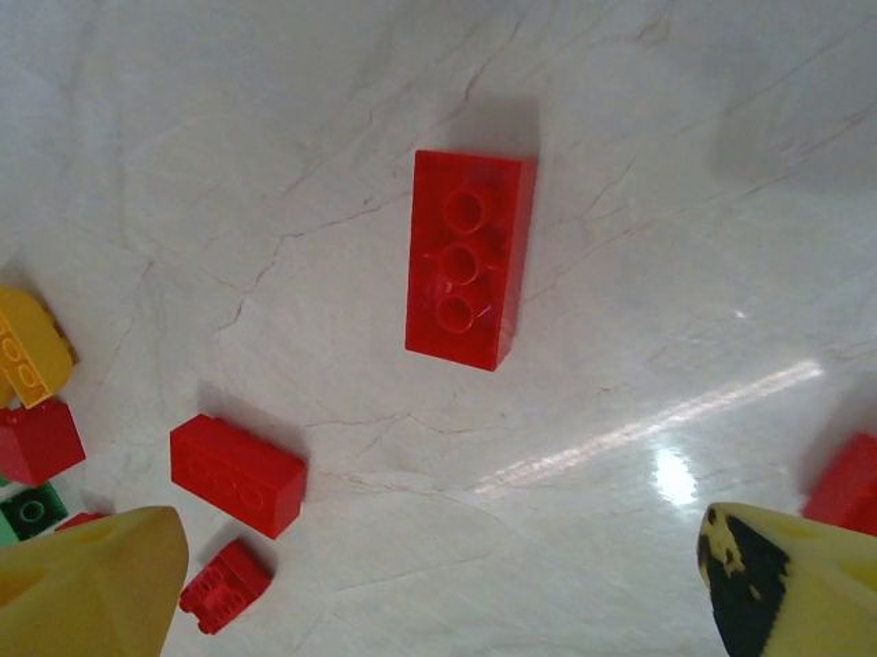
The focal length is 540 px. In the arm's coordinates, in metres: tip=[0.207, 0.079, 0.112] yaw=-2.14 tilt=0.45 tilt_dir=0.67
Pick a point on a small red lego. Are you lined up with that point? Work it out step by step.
Small red lego: pixel (233, 581)
Where the gripper would land: (563, 348)
Offset right in the picture ≈ -0.158 m
Offset up in the picture ≈ -0.148 m
Picture right, in the arm's axes = (cos(yaw), sin(yaw)) = (cos(-2.14), sin(-2.14)) = (-0.539, -0.842)
Picture up, in the arm's axes = (-sin(yaw), cos(yaw)) = (0.842, -0.539)
Move = offset right × picture right + offset up × picture up = -0.158 × (-0.539, -0.842) + (-0.148) × (0.842, -0.539) = (-0.039, 0.213) m
Goal = tip + move = (0.207, 0.079) + (-0.039, 0.213) = (0.168, 0.292) m
Length of the move = √((-0.039)² + 0.213²) = 0.217 m
Lined up (within 0.02 m)? 0.217 ≥ 0.02, so no
